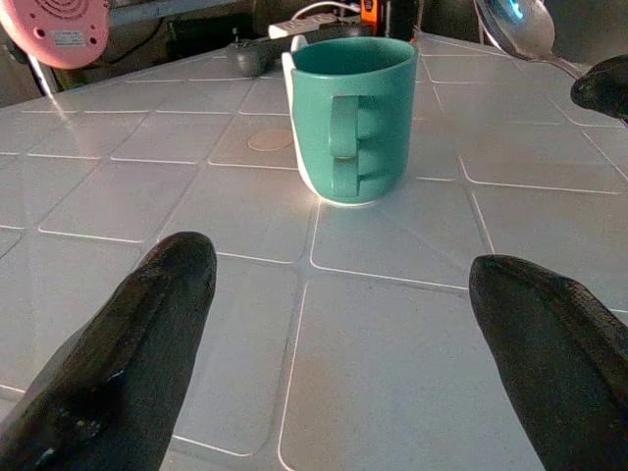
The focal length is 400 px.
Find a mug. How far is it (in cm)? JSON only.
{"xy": [349, 85], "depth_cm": 21.4}
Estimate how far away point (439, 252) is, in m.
0.230
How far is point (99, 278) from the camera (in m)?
0.240
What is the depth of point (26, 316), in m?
0.221
